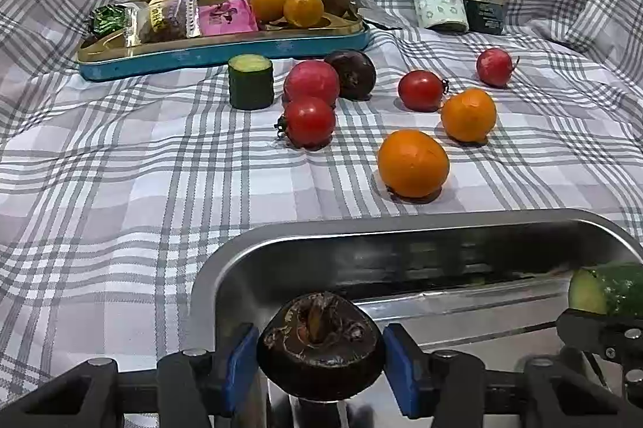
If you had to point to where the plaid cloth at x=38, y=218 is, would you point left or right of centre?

left

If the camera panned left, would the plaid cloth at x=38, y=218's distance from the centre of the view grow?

no

